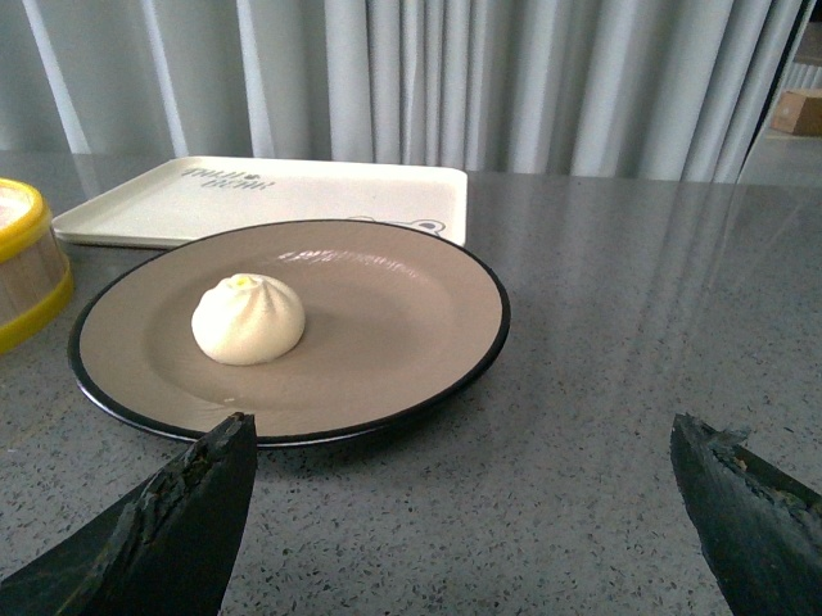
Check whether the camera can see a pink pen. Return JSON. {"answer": false}
Where in the image do you see the bun, and how far from the camera (in inches)? Return JSON. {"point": [247, 320], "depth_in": 10.0}
